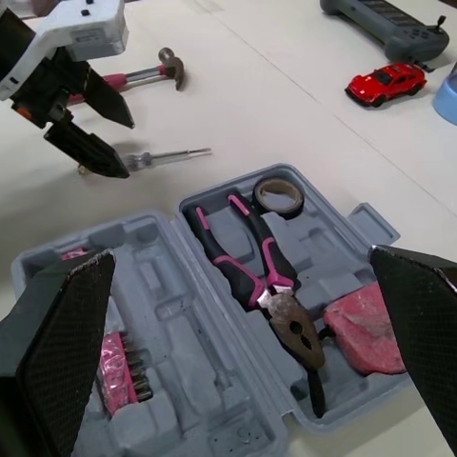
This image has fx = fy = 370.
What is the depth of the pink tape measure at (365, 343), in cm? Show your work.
True size ≈ 5.2 cm
Edges: (348, 294), (375, 372)
Apparent size = √((375 − 348)² + (372 − 294)²) = 83 px
Depth = focal length × true size ÷ apparent size = 370 × 5.2 ÷ 83 = 23.2 cm
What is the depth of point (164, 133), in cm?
40.1
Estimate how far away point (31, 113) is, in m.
0.280
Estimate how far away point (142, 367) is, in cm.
23.5
